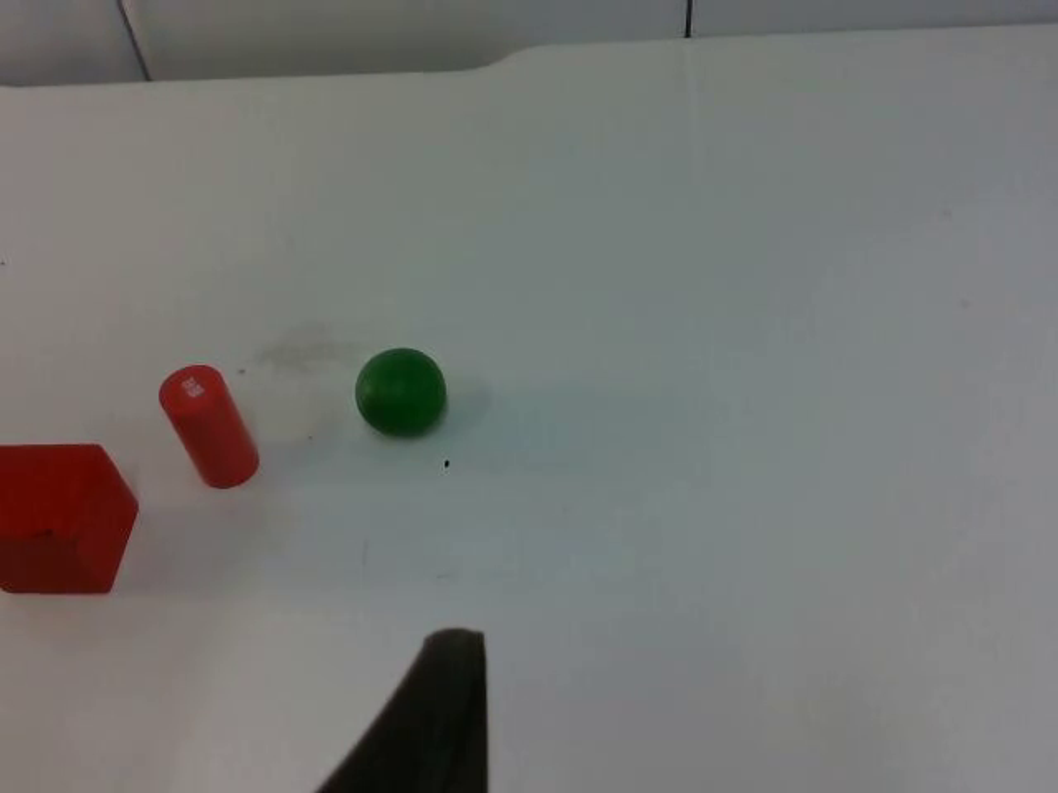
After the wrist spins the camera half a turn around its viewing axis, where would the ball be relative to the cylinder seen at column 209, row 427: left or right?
left
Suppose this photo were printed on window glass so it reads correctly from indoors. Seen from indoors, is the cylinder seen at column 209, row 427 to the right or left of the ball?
left
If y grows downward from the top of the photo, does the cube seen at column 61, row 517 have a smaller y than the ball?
no
